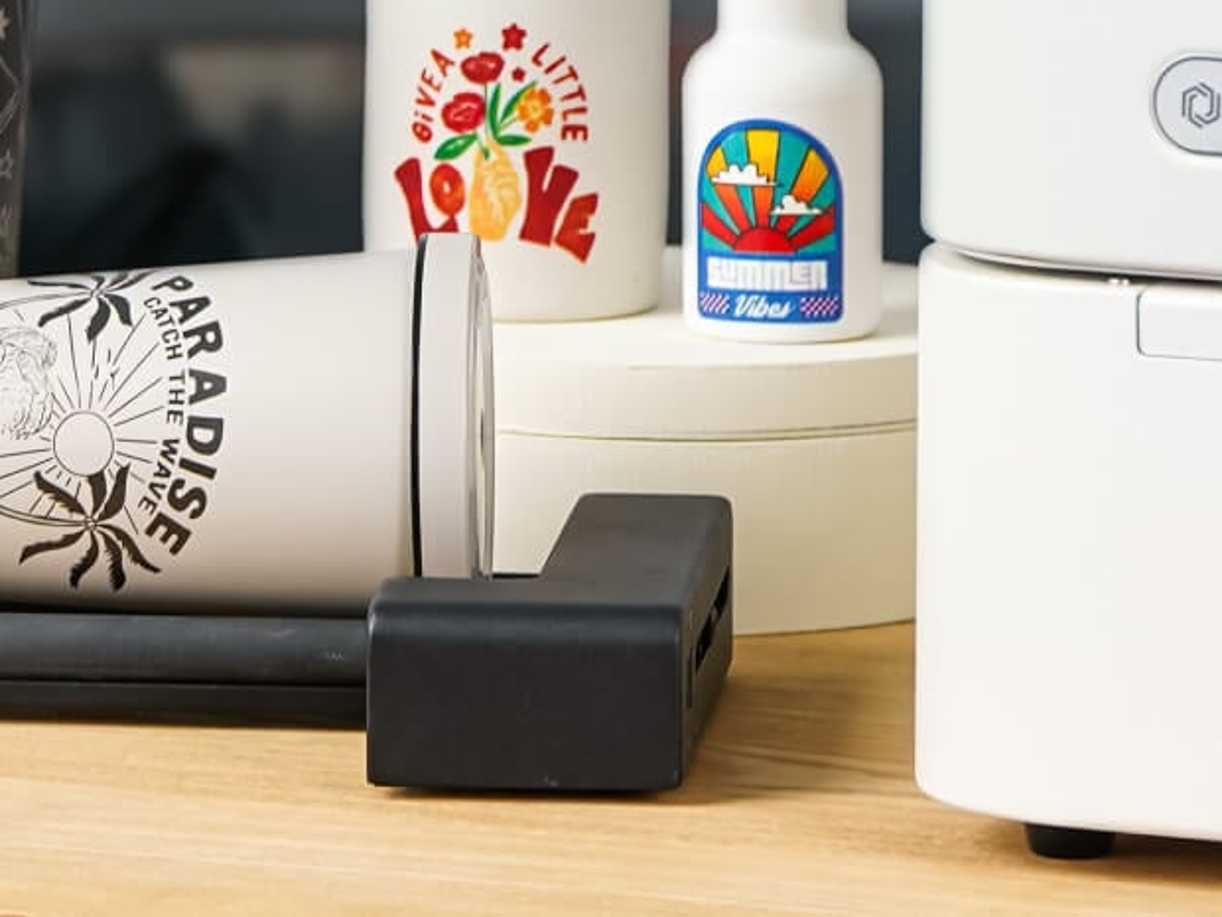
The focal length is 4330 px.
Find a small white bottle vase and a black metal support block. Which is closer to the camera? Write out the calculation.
Small white bottle vase: pixel (523, 48), depth ≈ 114.7 cm
Black metal support block: pixel (558, 659), depth ≈ 99.4 cm
Comparison: 99.4 < 114.7
Answer: black metal support block
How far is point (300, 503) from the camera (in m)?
1.04
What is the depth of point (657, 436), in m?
1.12
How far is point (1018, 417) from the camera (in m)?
0.95
